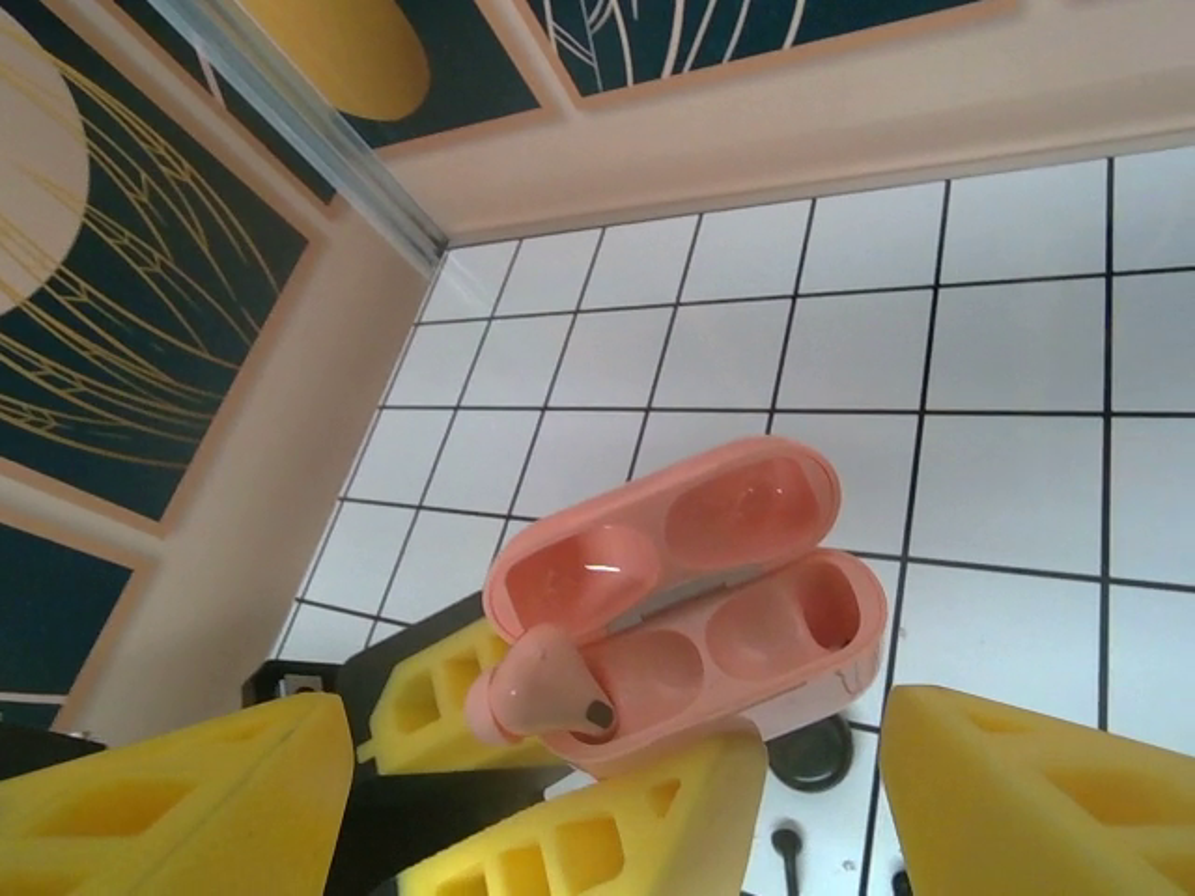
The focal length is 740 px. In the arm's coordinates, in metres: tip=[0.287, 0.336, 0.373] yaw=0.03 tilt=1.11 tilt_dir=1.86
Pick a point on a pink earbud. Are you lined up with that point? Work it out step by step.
Pink earbud: pixel (542, 689)
Where the gripper would land if lowered straight down: (704, 769)
Error right in the picture ≈ -0.016 m
Error up in the picture ≈ 0.008 m
Picture right, in the arm's axes = (cos(yaw), sin(yaw)) = (cos(0.03), sin(0.03)) = (1.000, 0.030)
Picture up, in the arm's axes = (-sin(yaw), cos(yaw)) = (-0.030, 1.000)
Move = error right · picture right + error up · picture up = -0.016 · (1.000, 0.030) + 0.008 · (-0.030, 1.000) = (-0.016, 0.008) m
Target = tip + move = (0.287, 0.336) + (-0.016, 0.008) = (0.271, 0.344) m
Length of the move = √((-0.016)² + 0.008²) = 0.018 m
Lined up (within 0.02 m)? 0.018 < 0.02, so yes
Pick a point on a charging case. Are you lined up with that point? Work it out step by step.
Charging case: pixel (757, 607)
Where the gripper would land if lowered straight down: (704, 769)
Error right in the picture ≈ 0.012 m
Error up in the picture ≈ 0.023 m
Picture right, in the arm's axes = (cos(yaw), sin(yaw)) = (cos(0.03), sin(0.03)) = (1.000, 0.030)
Picture up, in the arm's axes = (-sin(yaw), cos(yaw)) = (-0.030, 1.000)
Move = error right · picture right + error up · picture up = 0.012 · (1.000, 0.030) + 0.023 · (-0.030, 1.000) = (0.011, 0.023) m
Target = tip + move = (0.287, 0.336) + (0.011, 0.023) = (0.298, 0.359) m
Length of the move = √(0.011² + 0.023²) = 0.025 m
Lined up (within 0.02 m)? 0.025 ≥ 0.02, so no
